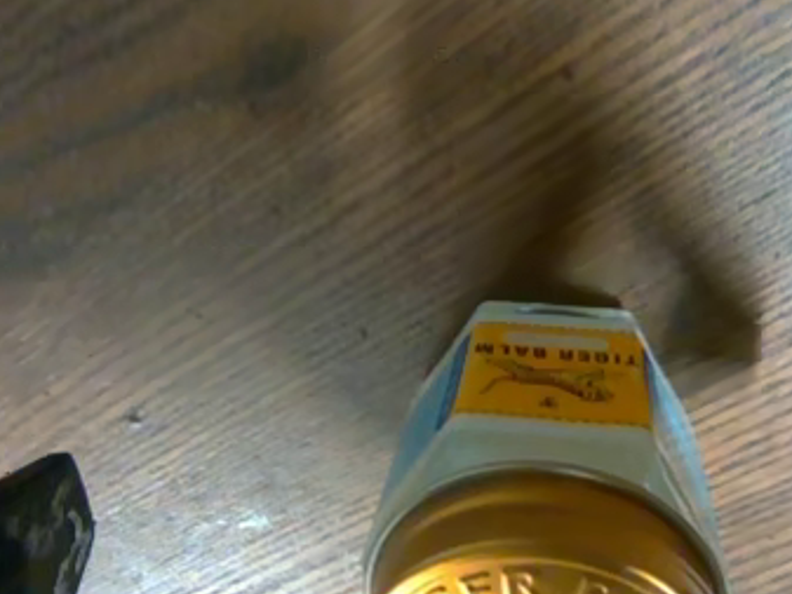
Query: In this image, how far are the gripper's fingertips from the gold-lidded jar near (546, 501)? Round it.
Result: It measures 2 cm.
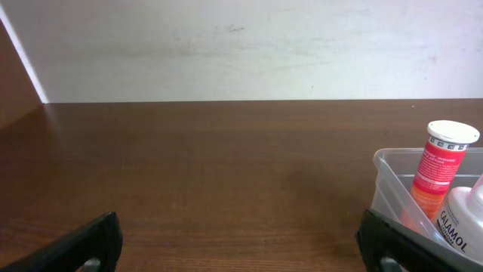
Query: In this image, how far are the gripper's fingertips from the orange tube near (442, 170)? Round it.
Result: It measures 22 cm.
